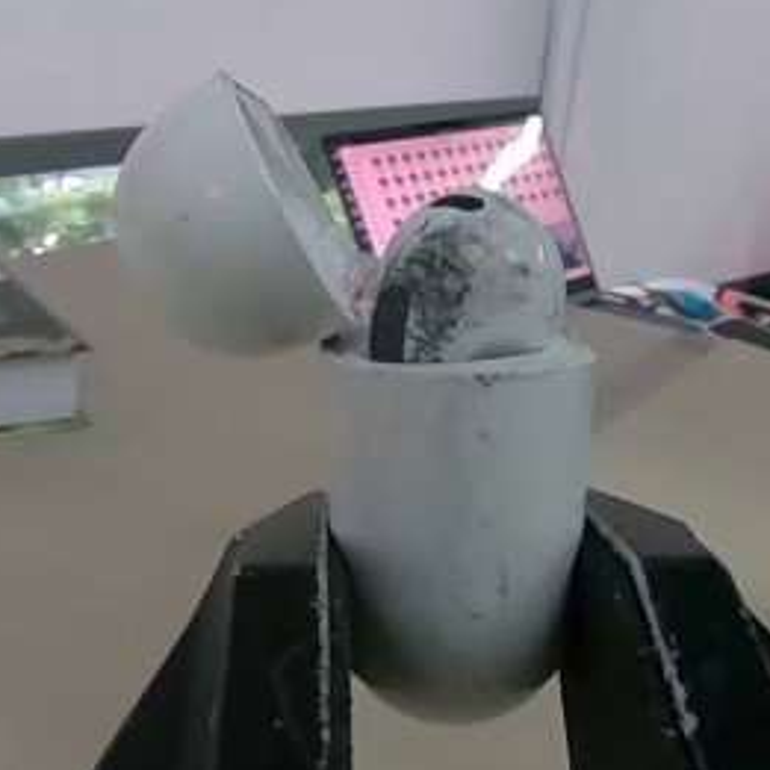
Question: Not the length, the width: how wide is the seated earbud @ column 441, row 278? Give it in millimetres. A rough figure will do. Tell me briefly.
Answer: The seated earbud @ column 441, row 278: about 13 millimetres.

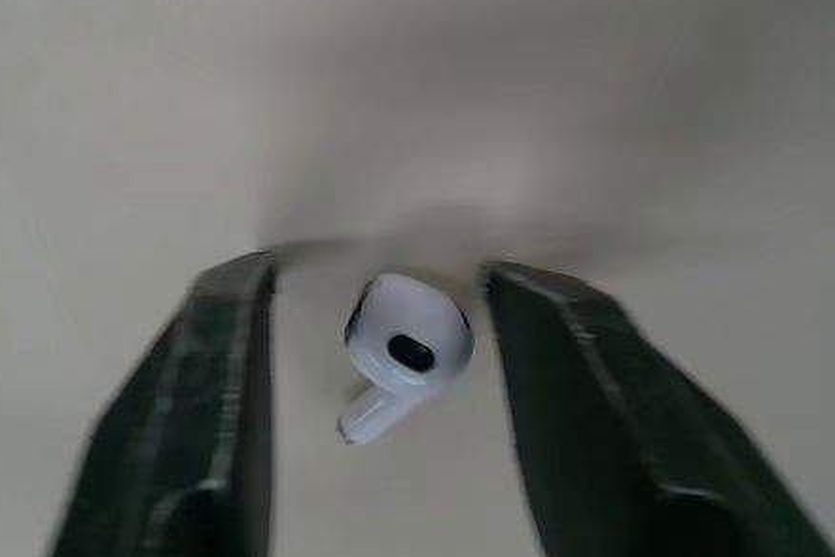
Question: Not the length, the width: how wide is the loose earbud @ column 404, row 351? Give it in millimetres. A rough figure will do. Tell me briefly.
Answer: The loose earbud @ column 404, row 351: about 16 millimetres.

